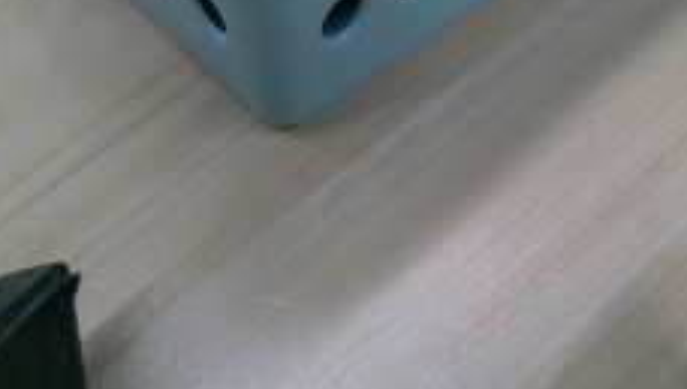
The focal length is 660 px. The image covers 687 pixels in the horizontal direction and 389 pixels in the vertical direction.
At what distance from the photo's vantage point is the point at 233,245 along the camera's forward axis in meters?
0.116

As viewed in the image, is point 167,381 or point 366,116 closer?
point 167,381

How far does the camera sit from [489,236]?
0.381ft

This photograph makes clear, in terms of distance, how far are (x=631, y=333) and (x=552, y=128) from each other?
0.041 m

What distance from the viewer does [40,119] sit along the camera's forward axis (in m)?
0.131

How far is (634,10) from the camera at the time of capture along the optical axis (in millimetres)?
140

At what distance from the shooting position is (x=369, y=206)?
0.120m

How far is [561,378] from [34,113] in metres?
0.111

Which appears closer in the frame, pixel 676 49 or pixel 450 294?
pixel 450 294

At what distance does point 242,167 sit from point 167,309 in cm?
3.0

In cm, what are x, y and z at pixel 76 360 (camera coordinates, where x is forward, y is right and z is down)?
(8.5, -3.6, 2.2)

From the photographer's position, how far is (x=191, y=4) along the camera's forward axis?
11.8 centimetres

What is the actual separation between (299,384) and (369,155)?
0.148 ft

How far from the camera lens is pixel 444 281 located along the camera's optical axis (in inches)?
4.41

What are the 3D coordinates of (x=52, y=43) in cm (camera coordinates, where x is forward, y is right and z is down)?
(14.1, -6.2, -3.2)

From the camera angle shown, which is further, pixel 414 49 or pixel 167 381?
pixel 414 49

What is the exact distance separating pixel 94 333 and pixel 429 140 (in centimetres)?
7.0

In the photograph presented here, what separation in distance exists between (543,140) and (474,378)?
0.048 metres

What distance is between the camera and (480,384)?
10.3 cm

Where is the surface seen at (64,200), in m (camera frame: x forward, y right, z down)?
(0.122, -0.052, 0.001)

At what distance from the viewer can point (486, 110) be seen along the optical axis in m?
0.129
